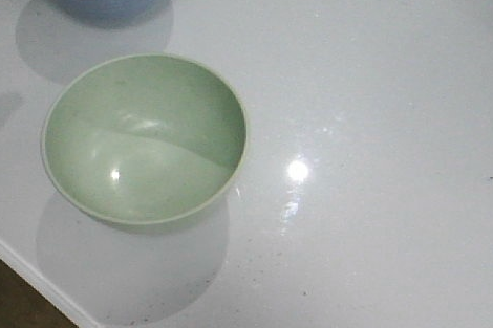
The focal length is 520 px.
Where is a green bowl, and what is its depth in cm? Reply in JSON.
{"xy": [144, 134], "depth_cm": 40.1}
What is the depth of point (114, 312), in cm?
34.4
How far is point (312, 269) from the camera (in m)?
0.356
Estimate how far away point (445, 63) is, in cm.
43.7
